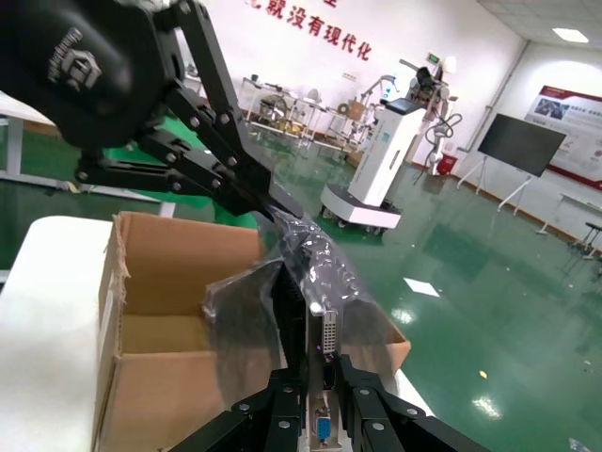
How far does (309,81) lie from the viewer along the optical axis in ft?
19.20

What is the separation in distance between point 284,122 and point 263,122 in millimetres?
322

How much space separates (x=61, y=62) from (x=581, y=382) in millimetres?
3065

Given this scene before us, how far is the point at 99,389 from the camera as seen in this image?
36.6 cm

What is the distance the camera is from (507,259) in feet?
13.75

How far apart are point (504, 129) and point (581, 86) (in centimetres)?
117.0

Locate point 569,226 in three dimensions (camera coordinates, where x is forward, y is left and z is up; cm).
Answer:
(548.7, -401.1, 3.1)

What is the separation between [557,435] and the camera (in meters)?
1.79

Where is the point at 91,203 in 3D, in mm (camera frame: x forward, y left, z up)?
(2214, 1278, 149)

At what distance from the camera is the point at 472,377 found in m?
1.98

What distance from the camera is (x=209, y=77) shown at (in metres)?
0.18

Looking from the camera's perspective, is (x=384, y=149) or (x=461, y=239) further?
(x=461, y=239)

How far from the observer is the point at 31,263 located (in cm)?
56.2

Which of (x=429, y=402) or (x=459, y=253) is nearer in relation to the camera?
(x=429, y=402)

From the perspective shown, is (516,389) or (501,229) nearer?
(516,389)

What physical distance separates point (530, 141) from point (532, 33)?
203.2cm

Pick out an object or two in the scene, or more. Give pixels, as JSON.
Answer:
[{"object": "bagged graphics card", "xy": [317, 352]}]

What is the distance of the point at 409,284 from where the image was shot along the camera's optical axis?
2729 mm
